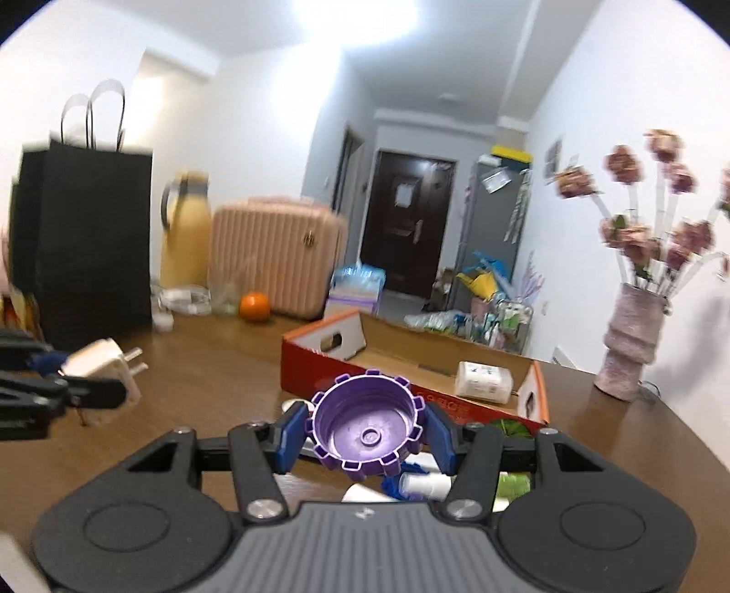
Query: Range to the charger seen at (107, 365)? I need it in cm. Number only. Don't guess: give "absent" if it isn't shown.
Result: 15.4
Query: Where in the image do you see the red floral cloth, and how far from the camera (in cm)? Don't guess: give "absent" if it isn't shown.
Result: absent
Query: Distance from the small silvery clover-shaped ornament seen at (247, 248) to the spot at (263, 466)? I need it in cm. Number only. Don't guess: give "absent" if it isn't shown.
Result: absent
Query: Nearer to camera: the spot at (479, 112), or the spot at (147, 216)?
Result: spot at (147, 216)
